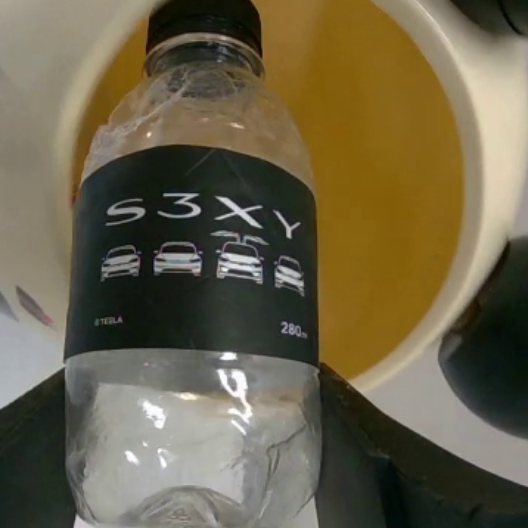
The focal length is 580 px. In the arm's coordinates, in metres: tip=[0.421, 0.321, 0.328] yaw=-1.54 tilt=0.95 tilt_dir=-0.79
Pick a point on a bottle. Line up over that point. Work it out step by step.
Bottle: at (193, 350)
Going straight down, the gripper lands at: (17, 298)
Error right in the picture ≈ -0.026 m (measured in the arm's xy plane; from this camera angle, the point appears right of the landing spot)
Error up in the picture ≈ 0.021 m (measured in the arm's xy plane; from this camera angle, the point appears below the landing spot)
Picture right, in the arm's axes = (cos(yaw), sin(yaw)) = (cos(-1.54), sin(-1.54)) = (0.031, -1.000)
Picture up, in the arm's axes = (-sin(yaw), cos(yaw)) = (1.000, 0.031)
Move = error right × picture right + error up × picture up = -0.026 × (0.031, -1.000) + 0.021 × (1.000, 0.031) = (0.020, 0.027) m
New position = tip + move = (0.421, 0.321) + (0.020, 0.027) = (0.441, 0.348) m
Length of the move = √(0.020² + 0.027²) = 0.034 m
Already lined up (within 0.02 m)? 0.034 ≥ 0.02, so no
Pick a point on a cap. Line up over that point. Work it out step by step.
Cap: at (213, 8)
Going straight down, the gripper lands at: (17, 298)
Error right in the picture ≈ 0.019 m
Error up in the picture ≈ 0.090 m
Picture right, in the arm's axes = (cos(yaw), sin(yaw)) = (cos(-1.54), sin(-1.54)) = (0.031, -1.000)
Picture up, in the arm's axes = (-sin(yaw), cos(yaw)) = (1.000, 0.031)
Move = error right × picture right + error up × picture up = 0.019 × (0.031, -1.000) + 0.090 × (1.000, 0.031) = (0.091, -0.016) m
New position = tip + move = (0.421, 0.321) + (0.091, -0.016) = (0.512, 0.305) m
Length of the move = √(0.091² + (-0.016)²) = 0.092 m
Already lined up (within 0.02 m)? 0.092 ≥ 0.02, so no
